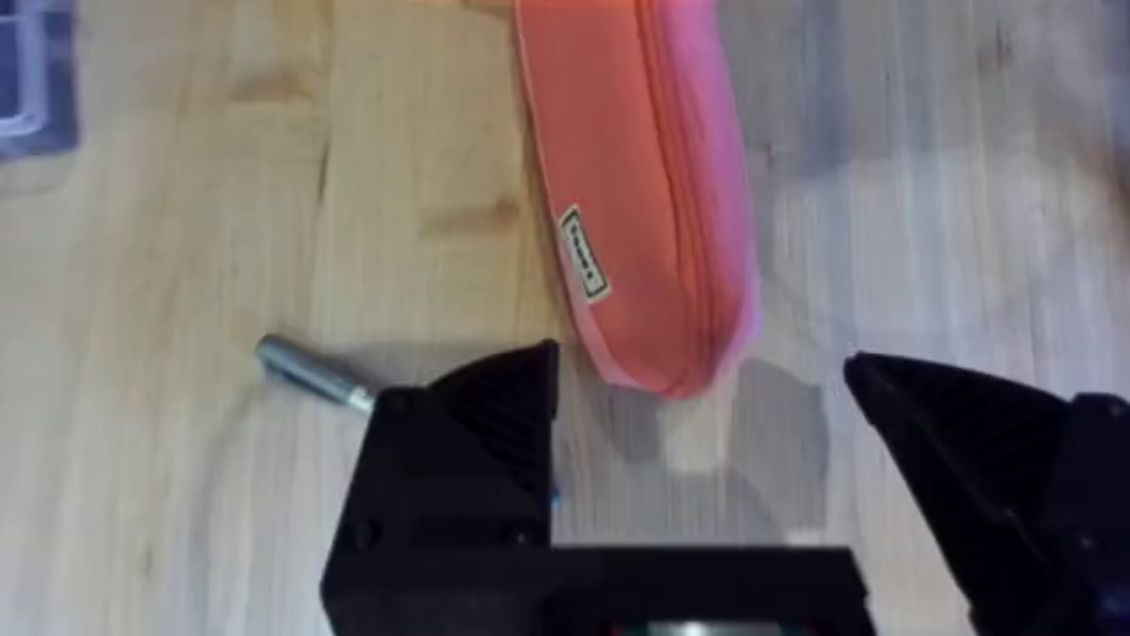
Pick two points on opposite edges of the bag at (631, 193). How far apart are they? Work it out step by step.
Actual size ≈ 7.6 cm
Edges: (549, 208), (745, 173)
Size in pixels = √((745 − 549)² + (208 − 173)²) = 199 px
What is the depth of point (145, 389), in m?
0.27
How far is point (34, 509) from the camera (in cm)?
26.0
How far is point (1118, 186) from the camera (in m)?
0.33
